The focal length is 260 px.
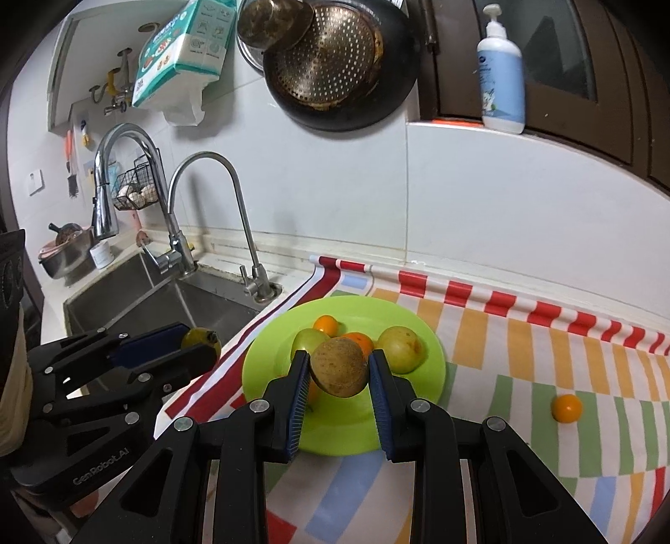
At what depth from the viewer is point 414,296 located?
1.247ft

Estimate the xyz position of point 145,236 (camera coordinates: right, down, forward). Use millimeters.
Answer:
(-761, -203, 789)

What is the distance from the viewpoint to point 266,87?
314 mm

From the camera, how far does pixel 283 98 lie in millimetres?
280

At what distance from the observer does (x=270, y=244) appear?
1.616 feet

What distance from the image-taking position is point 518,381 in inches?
9.03

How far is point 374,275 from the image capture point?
39.8 cm

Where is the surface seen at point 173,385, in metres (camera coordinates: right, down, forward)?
(-0.084, 0.050, 0.106)

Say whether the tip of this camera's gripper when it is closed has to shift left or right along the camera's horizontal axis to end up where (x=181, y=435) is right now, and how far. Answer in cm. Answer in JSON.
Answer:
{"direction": "left", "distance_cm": 4.9}

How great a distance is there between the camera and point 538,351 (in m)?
0.26

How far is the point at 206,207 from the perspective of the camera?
550 millimetres

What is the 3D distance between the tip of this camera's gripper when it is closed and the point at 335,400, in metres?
0.14

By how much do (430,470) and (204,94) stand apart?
24.37 inches

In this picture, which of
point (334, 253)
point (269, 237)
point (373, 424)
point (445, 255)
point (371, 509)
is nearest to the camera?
point (371, 509)

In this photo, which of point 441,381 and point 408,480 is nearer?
point 408,480

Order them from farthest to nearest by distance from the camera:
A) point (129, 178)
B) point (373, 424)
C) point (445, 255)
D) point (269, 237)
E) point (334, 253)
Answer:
point (129, 178), point (269, 237), point (334, 253), point (445, 255), point (373, 424)

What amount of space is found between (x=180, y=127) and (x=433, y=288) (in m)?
0.65

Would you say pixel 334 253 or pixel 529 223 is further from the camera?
pixel 334 253

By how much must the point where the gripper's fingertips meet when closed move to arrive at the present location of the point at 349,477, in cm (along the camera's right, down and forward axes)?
(0.8, 12.5, 4.8)

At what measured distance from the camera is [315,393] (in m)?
0.23

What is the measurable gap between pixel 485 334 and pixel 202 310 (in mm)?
466

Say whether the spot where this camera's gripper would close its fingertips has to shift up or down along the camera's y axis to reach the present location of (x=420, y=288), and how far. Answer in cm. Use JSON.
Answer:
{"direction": "up", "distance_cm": 3.6}

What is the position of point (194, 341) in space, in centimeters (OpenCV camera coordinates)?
(-9.2, 3.4, 14.3)

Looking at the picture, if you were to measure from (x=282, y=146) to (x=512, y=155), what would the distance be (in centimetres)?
33.9

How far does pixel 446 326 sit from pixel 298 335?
0.19 meters

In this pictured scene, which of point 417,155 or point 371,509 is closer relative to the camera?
point 371,509

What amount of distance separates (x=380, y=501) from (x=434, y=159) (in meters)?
0.37
